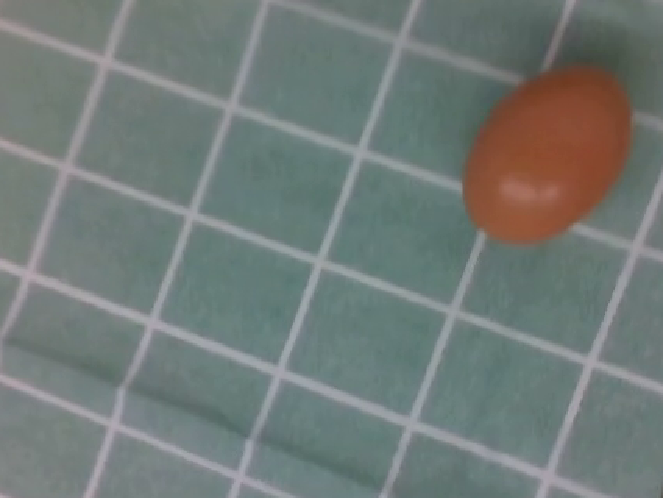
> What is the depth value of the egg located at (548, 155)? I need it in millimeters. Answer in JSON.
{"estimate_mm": 278}
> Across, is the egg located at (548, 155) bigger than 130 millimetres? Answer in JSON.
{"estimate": false}
